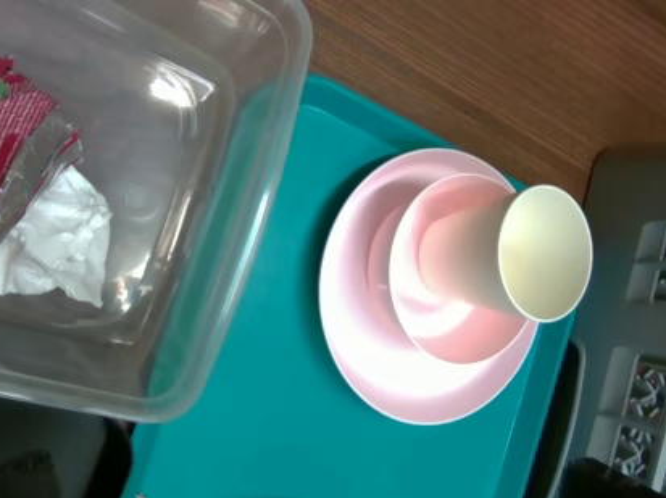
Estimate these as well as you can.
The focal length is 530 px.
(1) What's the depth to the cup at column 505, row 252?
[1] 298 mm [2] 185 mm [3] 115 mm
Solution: 1
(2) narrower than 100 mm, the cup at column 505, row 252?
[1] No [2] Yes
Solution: 2
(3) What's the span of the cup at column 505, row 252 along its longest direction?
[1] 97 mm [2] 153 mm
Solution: 1
